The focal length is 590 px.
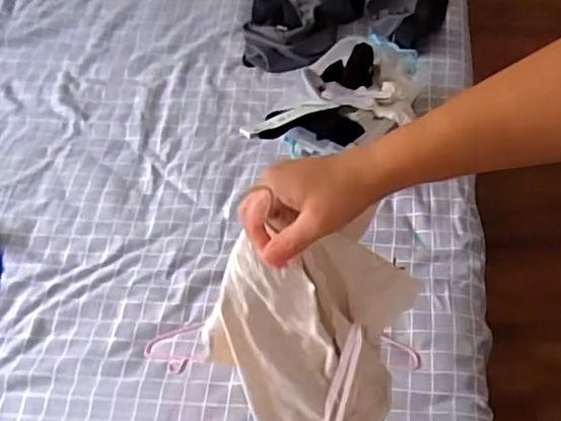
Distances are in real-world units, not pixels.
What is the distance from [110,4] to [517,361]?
1.327 meters

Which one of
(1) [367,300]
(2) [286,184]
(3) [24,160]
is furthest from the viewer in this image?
(3) [24,160]

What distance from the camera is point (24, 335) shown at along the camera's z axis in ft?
3.377

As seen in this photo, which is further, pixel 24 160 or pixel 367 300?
pixel 24 160

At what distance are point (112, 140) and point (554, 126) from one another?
1020 mm

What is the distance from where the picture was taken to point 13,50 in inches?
56.92

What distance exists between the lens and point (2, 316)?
1053 mm

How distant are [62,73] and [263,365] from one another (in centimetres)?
108.8

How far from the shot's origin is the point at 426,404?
0.850m

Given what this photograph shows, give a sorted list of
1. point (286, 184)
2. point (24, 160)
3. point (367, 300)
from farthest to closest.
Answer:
point (24, 160) > point (367, 300) > point (286, 184)

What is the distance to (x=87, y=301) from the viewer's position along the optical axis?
1050mm

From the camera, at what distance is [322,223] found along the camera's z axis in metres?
0.432

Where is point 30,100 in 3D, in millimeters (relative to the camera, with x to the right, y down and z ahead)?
(-509, -220, 1362)

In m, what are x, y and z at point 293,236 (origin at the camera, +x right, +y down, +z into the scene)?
(0.013, 0.021, 0.436)

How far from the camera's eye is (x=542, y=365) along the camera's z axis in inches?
53.98

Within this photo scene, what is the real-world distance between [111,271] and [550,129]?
0.854 metres

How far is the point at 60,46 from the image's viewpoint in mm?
1446

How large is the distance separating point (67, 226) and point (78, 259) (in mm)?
81

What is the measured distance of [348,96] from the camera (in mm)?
1037

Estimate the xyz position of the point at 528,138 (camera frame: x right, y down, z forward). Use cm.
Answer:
(18.0, -5.1, 40.6)

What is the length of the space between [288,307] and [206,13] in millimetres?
1129

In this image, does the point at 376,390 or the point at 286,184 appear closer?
the point at 286,184
